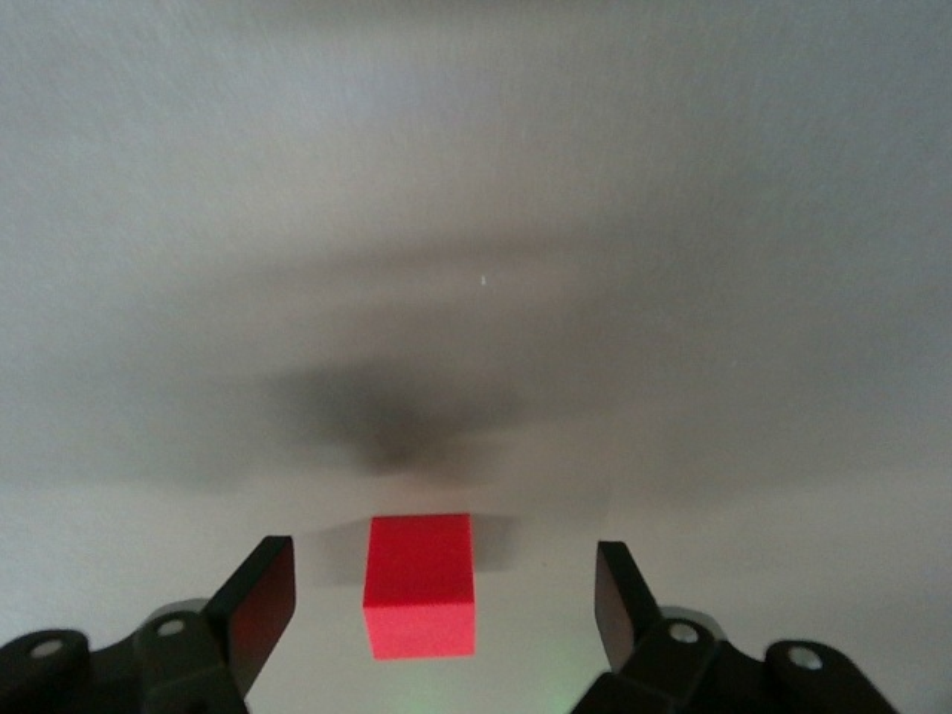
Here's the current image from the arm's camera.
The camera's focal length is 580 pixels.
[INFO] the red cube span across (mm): 35
